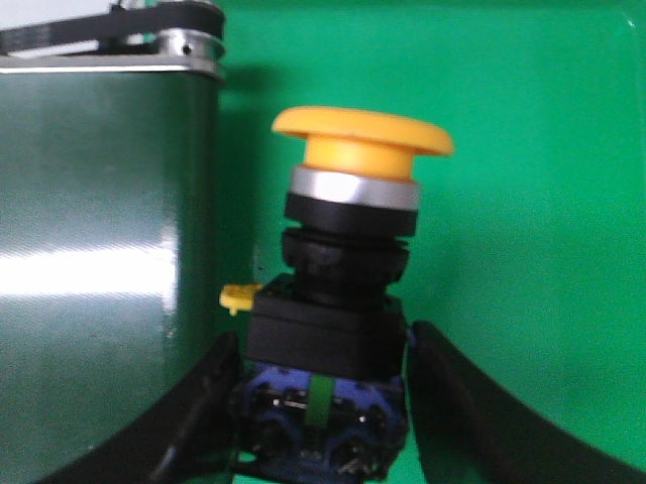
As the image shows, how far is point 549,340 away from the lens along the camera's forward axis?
216 millimetres

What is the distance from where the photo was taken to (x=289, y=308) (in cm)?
9.8

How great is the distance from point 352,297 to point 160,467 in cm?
4.5

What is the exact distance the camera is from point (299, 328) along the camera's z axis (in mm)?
97

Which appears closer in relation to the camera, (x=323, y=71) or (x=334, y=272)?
(x=334, y=272)

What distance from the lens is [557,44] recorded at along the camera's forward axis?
226 mm

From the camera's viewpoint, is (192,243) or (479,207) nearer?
(192,243)

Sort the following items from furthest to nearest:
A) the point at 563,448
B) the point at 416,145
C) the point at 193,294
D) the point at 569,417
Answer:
the point at 569,417 → the point at 193,294 → the point at 416,145 → the point at 563,448

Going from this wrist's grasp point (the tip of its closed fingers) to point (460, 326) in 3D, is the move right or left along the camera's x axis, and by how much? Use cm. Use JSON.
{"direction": "right", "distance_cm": 5.8}

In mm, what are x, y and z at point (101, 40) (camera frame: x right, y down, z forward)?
(-80, -70, 184)

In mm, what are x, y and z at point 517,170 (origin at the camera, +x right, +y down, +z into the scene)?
(87, -26, 221)

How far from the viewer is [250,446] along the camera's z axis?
0.229ft

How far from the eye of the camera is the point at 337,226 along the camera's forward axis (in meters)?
0.096

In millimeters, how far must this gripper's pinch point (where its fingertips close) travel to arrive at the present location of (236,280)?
101

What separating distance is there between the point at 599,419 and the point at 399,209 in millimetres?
176

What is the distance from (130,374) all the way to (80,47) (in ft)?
0.389

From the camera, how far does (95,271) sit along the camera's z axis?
17.2cm

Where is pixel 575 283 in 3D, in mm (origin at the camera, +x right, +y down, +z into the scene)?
(111, 23, 218)

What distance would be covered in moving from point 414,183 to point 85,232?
12.4 cm

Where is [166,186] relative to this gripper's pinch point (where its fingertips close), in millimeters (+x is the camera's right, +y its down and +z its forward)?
(-58, -48, 60)

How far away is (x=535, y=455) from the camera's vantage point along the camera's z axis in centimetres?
6.7

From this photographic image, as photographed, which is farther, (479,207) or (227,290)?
(479,207)

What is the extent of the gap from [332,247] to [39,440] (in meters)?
0.135

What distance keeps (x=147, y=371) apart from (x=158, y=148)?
0.255 ft

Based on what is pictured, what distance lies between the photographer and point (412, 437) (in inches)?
2.78

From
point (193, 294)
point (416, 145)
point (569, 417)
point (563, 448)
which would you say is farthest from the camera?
point (569, 417)

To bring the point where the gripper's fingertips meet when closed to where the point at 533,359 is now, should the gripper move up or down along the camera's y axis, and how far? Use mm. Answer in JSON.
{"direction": "down", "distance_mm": 23}
